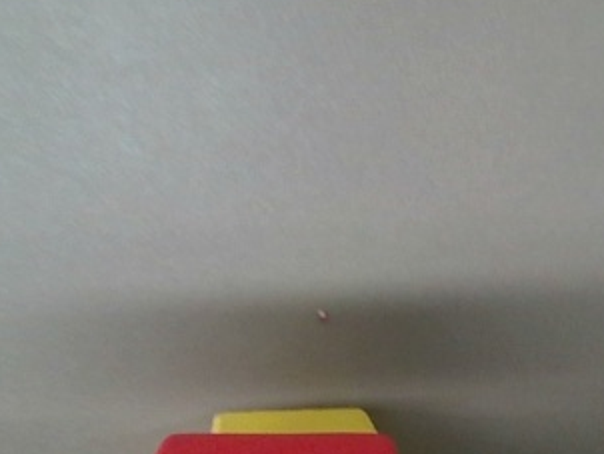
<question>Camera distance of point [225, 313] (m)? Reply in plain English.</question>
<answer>I'd say 0.249 m.</answer>
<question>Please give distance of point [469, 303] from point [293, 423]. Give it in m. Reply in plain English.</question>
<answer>Estimated: 0.070 m.</answer>
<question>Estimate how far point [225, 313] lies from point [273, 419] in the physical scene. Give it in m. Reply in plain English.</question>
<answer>Just about 0.037 m.</answer>
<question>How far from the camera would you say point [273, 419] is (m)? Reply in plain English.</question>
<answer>0.245 m or so.</answer>
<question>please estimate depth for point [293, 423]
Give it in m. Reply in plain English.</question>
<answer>0.242 m from the camera.</answer>
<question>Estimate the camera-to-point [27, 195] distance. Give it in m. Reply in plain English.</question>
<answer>Around 0.243 m.</answer>
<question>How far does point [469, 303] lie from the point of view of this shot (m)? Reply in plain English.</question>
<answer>Estimated at 0.254 m.</answer>
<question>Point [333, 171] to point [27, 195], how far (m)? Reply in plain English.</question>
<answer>Roughly 0.096 m in a straight line.</answer>
